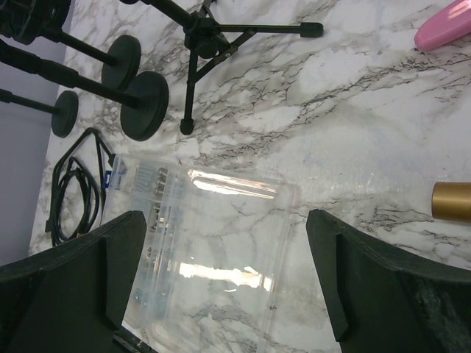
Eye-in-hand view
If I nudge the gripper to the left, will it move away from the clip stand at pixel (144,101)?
No
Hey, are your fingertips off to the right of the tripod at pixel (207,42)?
Yes
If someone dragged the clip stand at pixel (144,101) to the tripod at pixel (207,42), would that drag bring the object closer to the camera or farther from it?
Closer
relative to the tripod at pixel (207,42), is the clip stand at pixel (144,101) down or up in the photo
Down
